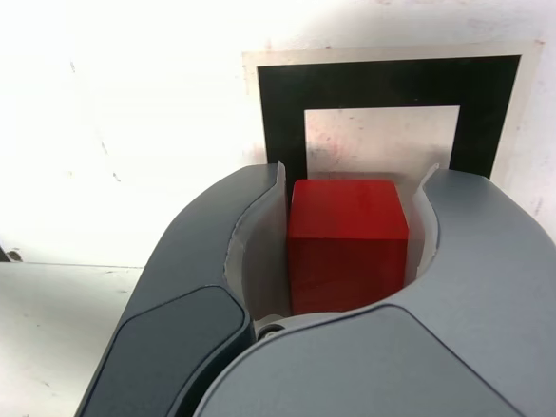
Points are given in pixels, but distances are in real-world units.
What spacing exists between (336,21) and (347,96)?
0.028 meters

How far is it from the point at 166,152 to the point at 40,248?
0.372ft

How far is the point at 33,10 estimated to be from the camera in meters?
0.145

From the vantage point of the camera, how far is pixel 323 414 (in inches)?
1.97

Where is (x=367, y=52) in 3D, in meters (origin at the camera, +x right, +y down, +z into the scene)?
(0.034, -0.058, 0.137)

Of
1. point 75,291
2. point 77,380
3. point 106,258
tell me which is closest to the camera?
point 106,258

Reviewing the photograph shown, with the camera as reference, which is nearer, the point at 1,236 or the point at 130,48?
the point at 130,48

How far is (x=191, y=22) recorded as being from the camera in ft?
0.458

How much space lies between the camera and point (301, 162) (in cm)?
16.6

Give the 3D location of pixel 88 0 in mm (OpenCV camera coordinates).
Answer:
(-72, -79, 140)

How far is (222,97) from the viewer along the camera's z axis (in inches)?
6.08

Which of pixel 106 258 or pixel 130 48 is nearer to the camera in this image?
pixel 130 48

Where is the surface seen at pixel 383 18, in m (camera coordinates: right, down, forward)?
(0.038, -0.068, 0.130)

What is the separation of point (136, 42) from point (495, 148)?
0.500 feet

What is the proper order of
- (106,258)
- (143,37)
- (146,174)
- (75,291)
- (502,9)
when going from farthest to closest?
(75,291) → (106,258) → (146,174) → (143,37) → (502,9)

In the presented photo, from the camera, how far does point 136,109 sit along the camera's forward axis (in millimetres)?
163

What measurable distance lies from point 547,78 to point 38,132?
0.717 feet

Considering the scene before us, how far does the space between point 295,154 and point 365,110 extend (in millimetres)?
36

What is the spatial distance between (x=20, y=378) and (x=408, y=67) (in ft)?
1.230

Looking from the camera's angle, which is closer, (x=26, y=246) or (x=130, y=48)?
(x=130, y=48)

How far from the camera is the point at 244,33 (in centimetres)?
13.9

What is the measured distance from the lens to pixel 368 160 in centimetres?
16.1

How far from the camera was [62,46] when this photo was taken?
15.2 cm
